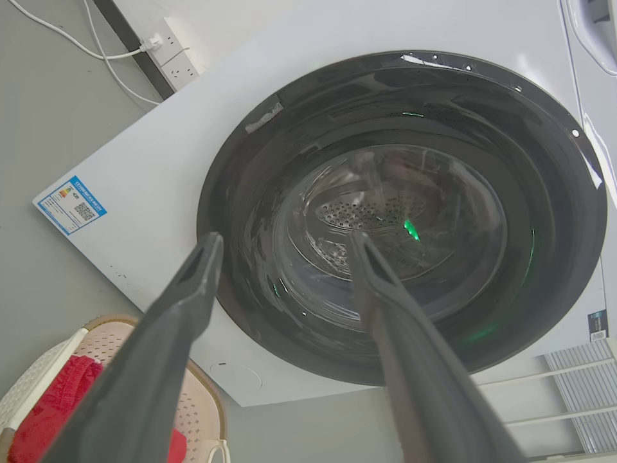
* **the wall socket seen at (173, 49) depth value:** 34.7 in.
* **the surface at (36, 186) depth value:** 20.2 in.
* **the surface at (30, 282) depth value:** 18.0 in.
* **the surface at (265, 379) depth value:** 25.3 in.
